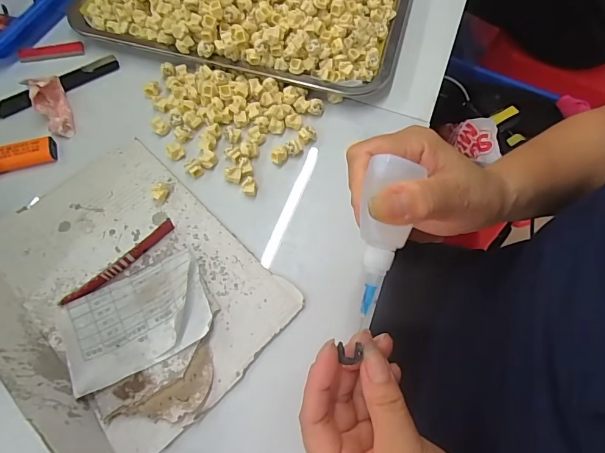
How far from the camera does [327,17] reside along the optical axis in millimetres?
404

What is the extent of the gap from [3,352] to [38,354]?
0.082ft

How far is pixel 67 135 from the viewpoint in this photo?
1.250 feet

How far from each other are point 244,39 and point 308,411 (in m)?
0.341

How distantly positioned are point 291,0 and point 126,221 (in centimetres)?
26.9

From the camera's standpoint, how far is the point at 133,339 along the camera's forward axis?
0.960 feet

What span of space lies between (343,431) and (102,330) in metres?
0.189

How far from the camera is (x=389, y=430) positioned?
0.678ft

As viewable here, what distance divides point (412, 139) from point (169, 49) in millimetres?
300

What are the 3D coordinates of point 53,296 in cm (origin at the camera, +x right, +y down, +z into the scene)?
(-19.5, 5.4, 31.2)

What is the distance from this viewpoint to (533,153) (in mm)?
316

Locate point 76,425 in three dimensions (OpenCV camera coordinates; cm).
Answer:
(-14.3, 12.6, 25.2)

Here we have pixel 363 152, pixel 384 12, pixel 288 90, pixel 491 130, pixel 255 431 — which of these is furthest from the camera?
pixel 491 130

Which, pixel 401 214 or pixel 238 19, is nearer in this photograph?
pixel 401 214

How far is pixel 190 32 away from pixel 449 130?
18.54 inches

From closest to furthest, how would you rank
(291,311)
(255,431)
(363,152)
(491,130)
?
(363,152)
(255,431)
(291,311)
(491,130)

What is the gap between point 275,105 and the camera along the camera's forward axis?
1.254 feet

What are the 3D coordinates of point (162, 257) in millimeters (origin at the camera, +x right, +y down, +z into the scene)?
(-116, 26, 329)

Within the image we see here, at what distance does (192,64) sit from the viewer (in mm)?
423

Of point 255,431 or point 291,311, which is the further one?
point 291,311

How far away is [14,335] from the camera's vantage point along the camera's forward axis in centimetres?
27.6

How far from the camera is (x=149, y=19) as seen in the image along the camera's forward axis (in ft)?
1.351

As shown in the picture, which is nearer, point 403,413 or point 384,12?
point 403,413
